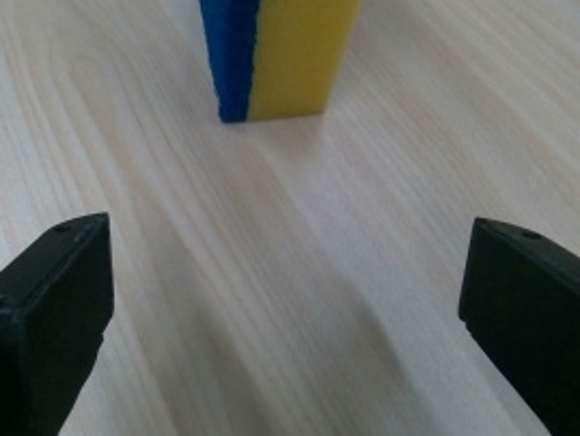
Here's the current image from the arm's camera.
Question: Pick the nearer of pixel 449,206 and the block. Tell me briefly.
Answer: The block.

Question: Say the depth of pixel 240,104. A rough figure will do. Tell me briefly.
Answer: About 14 centimeters from the camera.

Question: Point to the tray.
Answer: This photo doesn't show any tray.

